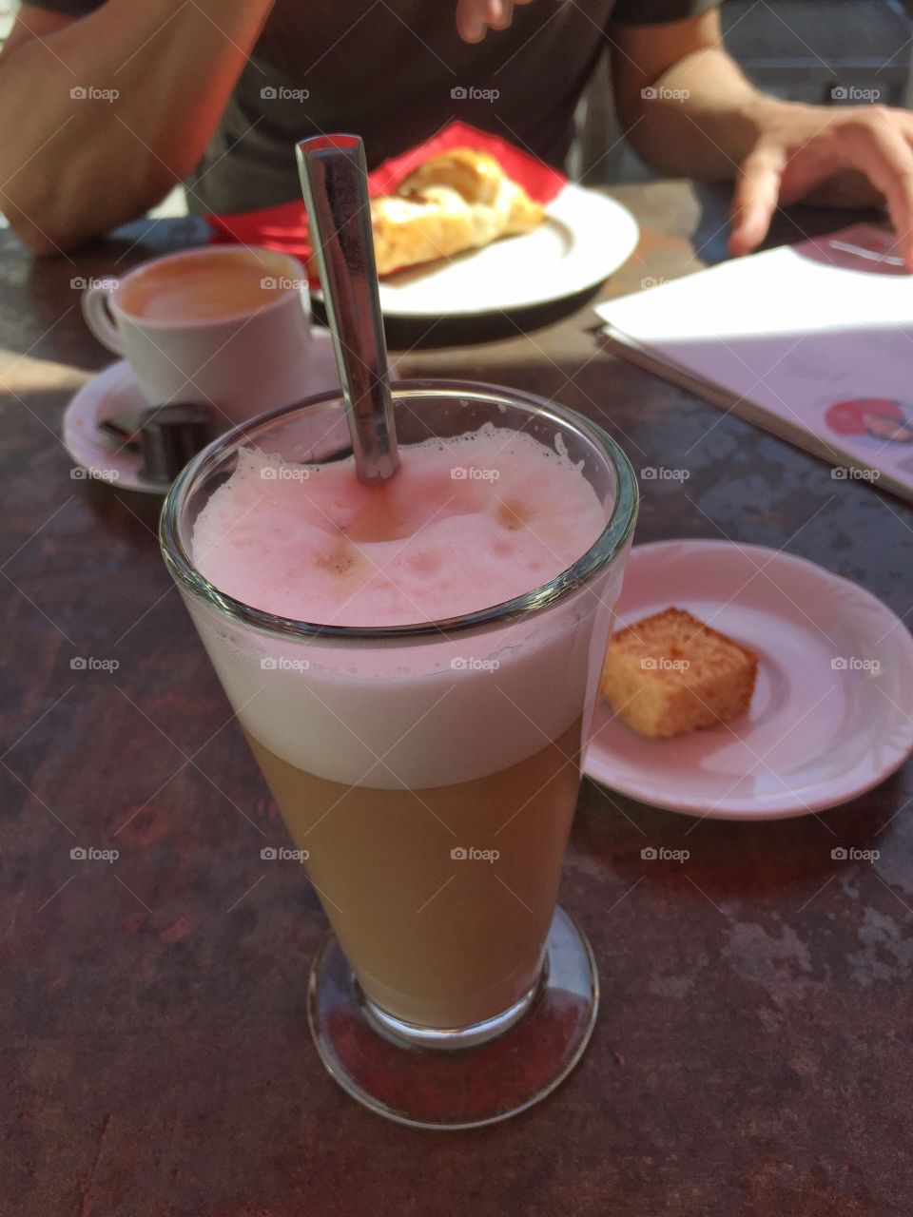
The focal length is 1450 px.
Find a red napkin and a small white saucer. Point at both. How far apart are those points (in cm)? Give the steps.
Red napkin: pixel (383, 182), depth: about 62.1 cm
Small white saucer: pixel (131, 402), depth: about 51.5 cm
Difference across the image: about 13.8 cm
Depth difference = 62.1 - 51.5 = 10.6 cm
Straight-line distance = sqrt(difference across the image^2 + depth difference^2) = sqrt(13.8^2 + 10.6^2) = 17.4 cm
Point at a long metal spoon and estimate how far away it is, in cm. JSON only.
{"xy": [351, 294], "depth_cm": 29.6}
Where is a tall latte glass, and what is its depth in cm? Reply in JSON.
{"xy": [422, 722], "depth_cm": 29.1}
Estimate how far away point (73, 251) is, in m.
0.65
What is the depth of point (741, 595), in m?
0.42
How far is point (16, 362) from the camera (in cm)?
55.2
